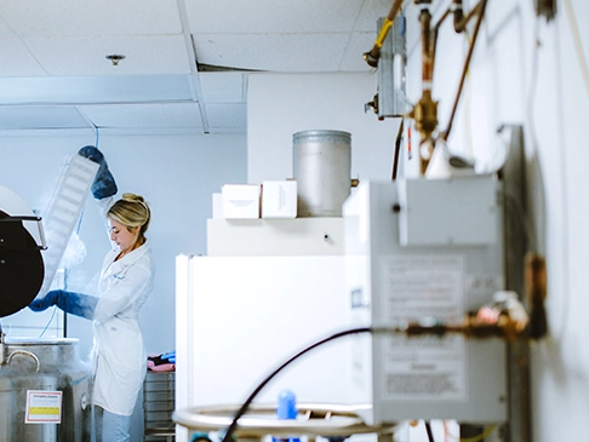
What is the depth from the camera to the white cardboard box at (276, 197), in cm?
261.9
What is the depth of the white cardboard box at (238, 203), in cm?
264.6
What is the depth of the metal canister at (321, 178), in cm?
265.2
